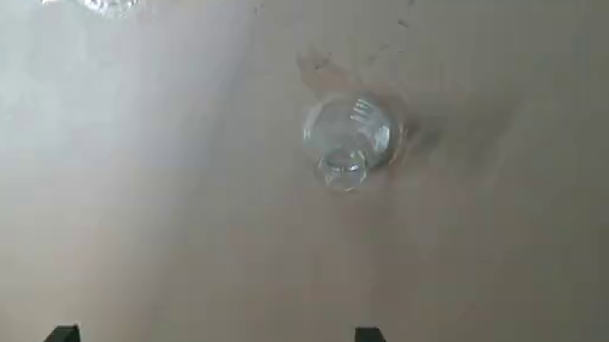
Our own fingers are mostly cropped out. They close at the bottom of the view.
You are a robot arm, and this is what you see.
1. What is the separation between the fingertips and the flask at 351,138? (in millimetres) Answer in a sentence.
It's 355 millimetres.
